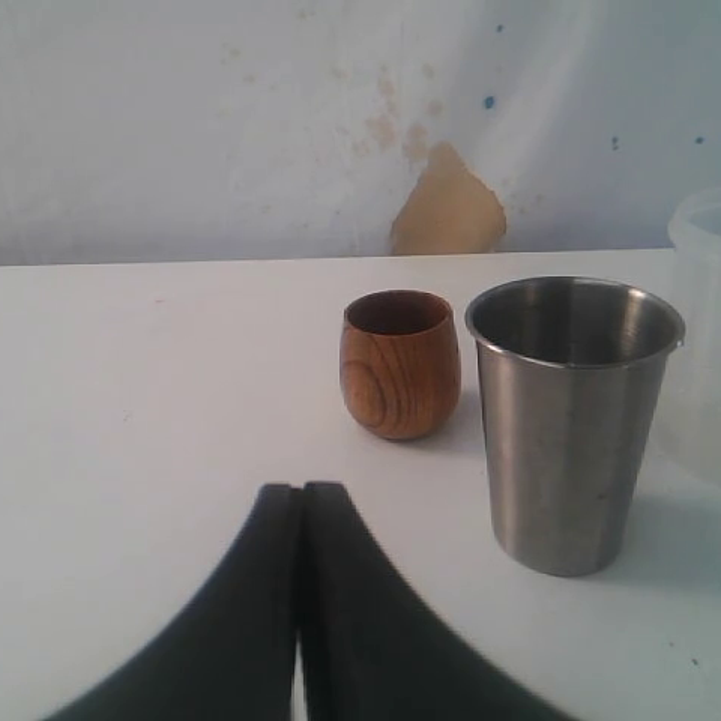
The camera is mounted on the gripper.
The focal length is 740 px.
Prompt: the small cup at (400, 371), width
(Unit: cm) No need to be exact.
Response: 7

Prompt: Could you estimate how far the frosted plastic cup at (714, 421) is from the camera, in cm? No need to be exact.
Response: 38

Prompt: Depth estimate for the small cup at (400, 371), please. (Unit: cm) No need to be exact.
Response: 40

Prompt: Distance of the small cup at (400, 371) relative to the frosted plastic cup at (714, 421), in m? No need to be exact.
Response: 0.16

